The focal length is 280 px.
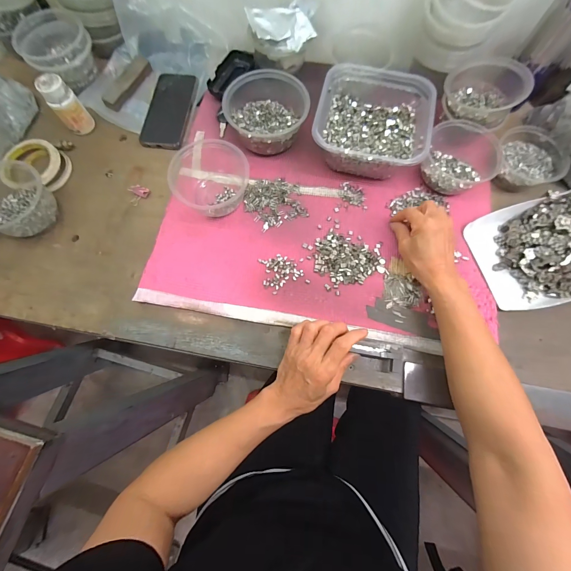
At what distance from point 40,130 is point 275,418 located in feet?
2.080

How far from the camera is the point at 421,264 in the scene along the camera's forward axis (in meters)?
0.372

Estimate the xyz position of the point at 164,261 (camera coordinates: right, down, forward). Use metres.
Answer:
(-0.185, -0.037, 0.431)

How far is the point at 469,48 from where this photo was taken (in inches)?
17.60

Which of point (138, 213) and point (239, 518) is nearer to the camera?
point (239, 518)

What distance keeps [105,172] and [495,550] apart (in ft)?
2.292

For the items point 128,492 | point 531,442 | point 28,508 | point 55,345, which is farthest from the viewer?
point 55,345

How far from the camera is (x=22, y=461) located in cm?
39.0

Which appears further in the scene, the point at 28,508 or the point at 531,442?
the point at 28,508

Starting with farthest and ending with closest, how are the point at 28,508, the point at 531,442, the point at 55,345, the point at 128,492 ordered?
the point at 55,345, the point at 28,508, the point at 128,492, the point at 531,442

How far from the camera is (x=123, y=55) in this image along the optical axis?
0.549 meters

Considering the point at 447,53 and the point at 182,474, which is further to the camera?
the point at 447,53

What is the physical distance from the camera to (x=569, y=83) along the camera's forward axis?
19.11 inches

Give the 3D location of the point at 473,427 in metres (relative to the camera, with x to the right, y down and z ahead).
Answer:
(0.212, 0.160, 0.318)

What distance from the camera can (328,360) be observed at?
0.342m

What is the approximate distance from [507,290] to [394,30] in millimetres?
488

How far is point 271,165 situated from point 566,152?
1.536 feet

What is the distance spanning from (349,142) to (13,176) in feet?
1.813

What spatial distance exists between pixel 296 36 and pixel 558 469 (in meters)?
0.680

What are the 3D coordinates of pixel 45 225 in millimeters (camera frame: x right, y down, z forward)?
(-376, -94, 444)

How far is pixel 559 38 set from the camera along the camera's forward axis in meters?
0.425

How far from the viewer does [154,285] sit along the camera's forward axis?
41.8cm

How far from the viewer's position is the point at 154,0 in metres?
0.512
